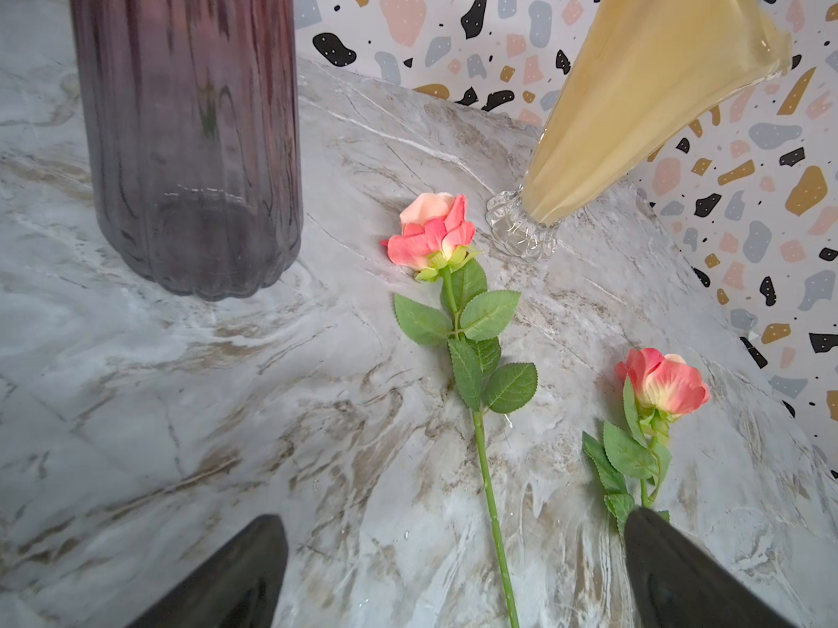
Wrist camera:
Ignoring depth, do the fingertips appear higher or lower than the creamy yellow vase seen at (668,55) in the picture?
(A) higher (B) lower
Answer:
(B) lower
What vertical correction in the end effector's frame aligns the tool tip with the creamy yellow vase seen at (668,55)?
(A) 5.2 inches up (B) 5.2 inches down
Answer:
(A) 5.2 inches up
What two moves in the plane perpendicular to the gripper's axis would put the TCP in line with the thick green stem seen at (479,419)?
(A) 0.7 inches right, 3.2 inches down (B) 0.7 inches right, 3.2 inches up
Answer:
(A) 0.7 inches right, 3.2 inches down
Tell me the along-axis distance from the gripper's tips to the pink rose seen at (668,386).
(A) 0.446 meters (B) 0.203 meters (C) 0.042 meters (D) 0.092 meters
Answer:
(B) 0.203 meters
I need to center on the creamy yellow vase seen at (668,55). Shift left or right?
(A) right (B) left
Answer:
(A) right
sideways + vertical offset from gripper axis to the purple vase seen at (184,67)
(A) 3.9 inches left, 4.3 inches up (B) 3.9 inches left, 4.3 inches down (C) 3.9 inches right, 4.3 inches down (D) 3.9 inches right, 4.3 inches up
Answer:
(A) 3.9 inches left, 4.3 inches up
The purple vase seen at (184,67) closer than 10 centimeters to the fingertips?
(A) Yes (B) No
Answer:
(B) No
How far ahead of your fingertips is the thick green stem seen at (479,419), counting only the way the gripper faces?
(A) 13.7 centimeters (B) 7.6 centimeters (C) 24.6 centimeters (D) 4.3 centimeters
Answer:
(A) 13.7 centimeters
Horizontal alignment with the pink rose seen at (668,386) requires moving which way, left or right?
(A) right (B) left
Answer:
(A) right
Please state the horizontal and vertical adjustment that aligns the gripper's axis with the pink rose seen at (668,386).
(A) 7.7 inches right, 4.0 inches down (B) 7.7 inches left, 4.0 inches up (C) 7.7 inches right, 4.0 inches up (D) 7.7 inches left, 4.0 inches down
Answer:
(A) 7.7 inches right, 4.0 inches down
